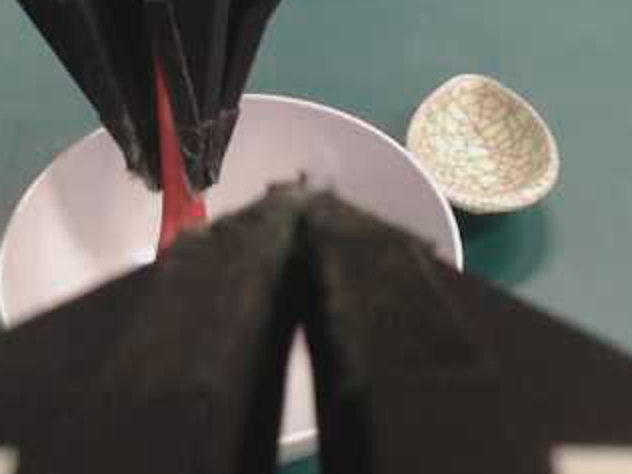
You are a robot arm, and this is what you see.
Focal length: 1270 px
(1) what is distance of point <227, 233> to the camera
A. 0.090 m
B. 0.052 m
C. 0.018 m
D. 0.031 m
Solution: A
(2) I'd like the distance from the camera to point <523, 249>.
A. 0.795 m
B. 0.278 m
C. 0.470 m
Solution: C
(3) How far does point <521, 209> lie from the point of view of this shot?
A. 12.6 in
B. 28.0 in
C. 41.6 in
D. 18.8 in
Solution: D
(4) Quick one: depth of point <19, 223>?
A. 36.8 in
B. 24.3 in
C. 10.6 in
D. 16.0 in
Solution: D
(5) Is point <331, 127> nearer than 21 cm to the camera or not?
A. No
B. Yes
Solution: A
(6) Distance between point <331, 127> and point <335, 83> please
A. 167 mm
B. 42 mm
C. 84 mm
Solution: C
